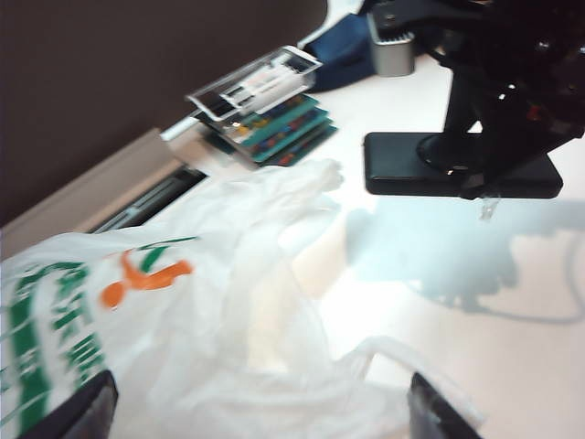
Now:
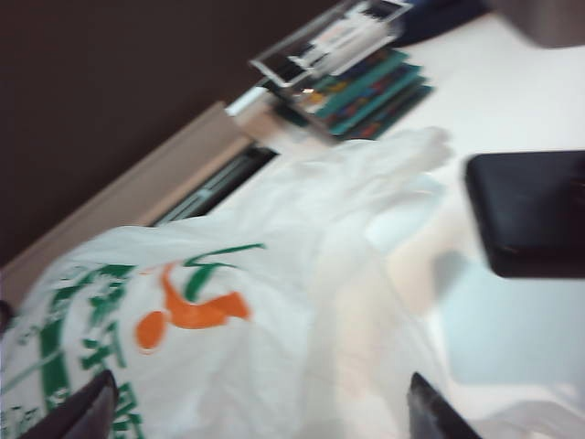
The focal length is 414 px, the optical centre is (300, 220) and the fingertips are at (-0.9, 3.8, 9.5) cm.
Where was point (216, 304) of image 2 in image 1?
[166, 272]
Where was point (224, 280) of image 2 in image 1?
[173, 255]
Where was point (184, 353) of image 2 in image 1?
[141, 306]
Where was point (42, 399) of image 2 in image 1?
[13, 359]
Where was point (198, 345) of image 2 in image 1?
[152, 299]
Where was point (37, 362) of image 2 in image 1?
[7, 332]
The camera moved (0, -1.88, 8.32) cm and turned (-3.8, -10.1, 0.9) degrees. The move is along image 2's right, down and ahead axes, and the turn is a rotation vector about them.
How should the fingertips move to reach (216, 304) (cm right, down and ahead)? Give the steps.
In image 1: (166, 272)
Lens distortion: small
Corrected for the turn = (166, 272) rotated by (3.8, 10.1, -0.9) degrees = (244, 244)
Disparity in y = 244 − 304 = -60 px
Pixels from centre = 244 − 220 = 24 px
Depth = (focal length × move down − pixels from centre × move ahead) / disparity = (414 × (-1.88) − 24 × 8.32) / (-60) = (-778.32 − 199.68) / (-60) = -978 / (-60) = 16.3 cm
Right of the camera = (x − centre x) × depth / focal length = (216 − 300) × 16.3 / 414 = -3.3 cm
Down from the camera = (y − centre y) × depth / focal length = (304 − 220) × 16.3 / 414 = 3.3 cm
Offset = (right, down, depth) − fingertips = (-3.3, 3.3, 16.3) − (-0.9, 3.8, 9.5) = (-2.4, -0.5, 6.8) cm
If I closed now, would that point be between the fingertips? no
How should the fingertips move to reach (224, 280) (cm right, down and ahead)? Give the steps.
In image 1: (173, 255)
Lens distortion: small
Corrected for the turn = (173, 255) rotated by (3.8, 10.1, -0.9) degrees = (250, 228)
Disparity in y = 228 − 280 = -52 px
Pixels from centre = 228 − 220 = 8 px
Depth = (focal length × move down − pixels from centre × move ahead) / disparity = (414 × (-1.88) − 8 × 8.32) / (-52) = (-778.32 − 66.56) / (-52) = -844.88 / (-52) = 16.2 cm
Right of the camera = (x − centre x) × depth / focal length = (224 − 300) × 16.2 / 414 = -3.0 cm
Down from the camera = (y − centre y) × depth / focal length = (280 − 220) × 16.2 / 414 = 2.3 cm
Offset = (right, down, depth) − fingertips = (-3.0, 2.3, 16.2) − (-0.9, 3.8, 9.5) = (-2.1, -1.5, 6.7) cm
If I closed now, would that point be between the fingertips? no
